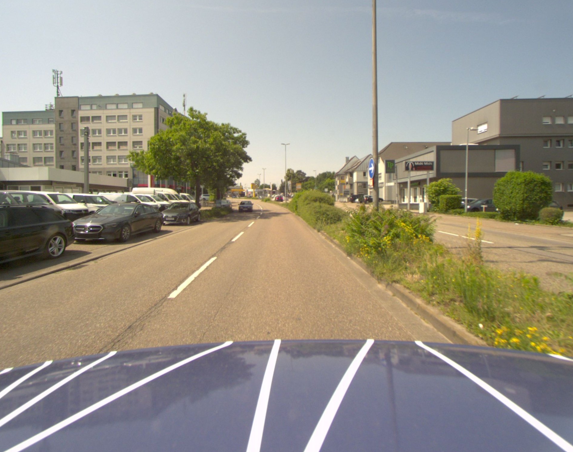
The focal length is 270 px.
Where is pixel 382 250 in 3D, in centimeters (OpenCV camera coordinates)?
(176, 43, 521)

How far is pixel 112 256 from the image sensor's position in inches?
336

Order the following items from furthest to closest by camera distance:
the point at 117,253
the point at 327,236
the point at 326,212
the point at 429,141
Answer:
the point at 429,141 → the point at 326,212 → the point at 327,236 → the point at 117,253

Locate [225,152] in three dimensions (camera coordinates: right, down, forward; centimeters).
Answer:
(-545, -647, 2350)

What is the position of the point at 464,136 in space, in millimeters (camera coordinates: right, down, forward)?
(26946, -13675, 41668)

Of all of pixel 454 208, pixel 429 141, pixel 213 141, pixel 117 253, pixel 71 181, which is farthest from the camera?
pixel 429 141

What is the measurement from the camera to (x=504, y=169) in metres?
32.5

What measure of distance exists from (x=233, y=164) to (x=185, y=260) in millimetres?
26602

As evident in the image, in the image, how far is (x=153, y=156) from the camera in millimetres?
18662

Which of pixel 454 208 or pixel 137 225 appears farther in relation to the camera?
pixel 454 208

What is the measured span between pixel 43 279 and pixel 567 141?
51.1m

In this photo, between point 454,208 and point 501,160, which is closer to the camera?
point 454,208

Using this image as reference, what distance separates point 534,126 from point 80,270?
4780 cm

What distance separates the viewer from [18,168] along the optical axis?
23308mm

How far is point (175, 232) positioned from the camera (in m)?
14.5

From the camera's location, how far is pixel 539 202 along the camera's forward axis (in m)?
15.7

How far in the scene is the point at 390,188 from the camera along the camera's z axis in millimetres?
52596

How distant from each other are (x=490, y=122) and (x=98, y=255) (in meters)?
45.6

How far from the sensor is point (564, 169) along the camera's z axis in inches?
1384

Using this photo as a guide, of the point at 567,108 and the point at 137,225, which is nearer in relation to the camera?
the point at 137,225

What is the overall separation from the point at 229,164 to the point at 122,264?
24.3m

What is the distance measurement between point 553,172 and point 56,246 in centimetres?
4910

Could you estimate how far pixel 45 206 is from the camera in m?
13.2
